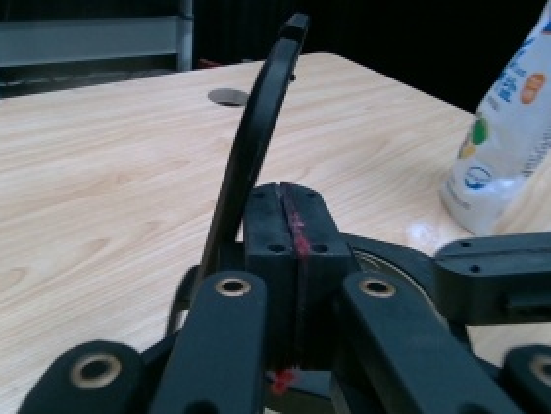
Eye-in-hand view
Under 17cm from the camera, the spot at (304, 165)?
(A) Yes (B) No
B
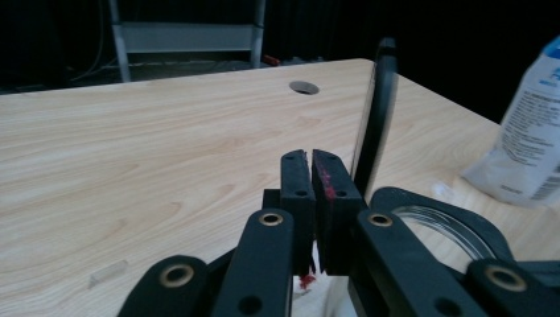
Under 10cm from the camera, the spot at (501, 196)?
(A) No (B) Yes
A
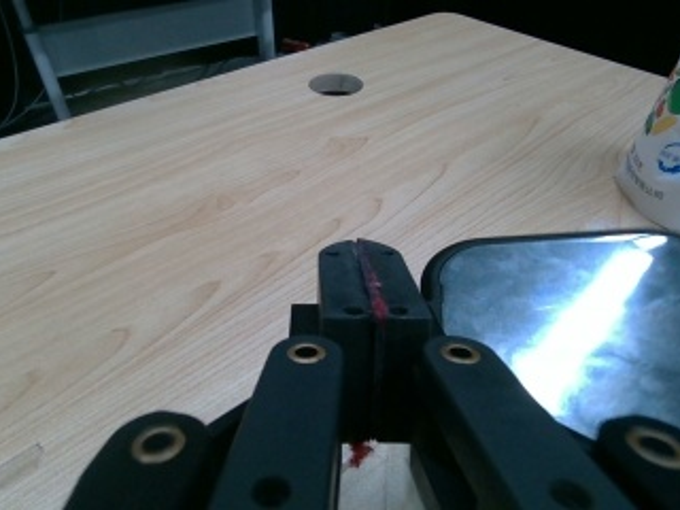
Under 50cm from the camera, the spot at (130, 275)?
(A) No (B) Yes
B
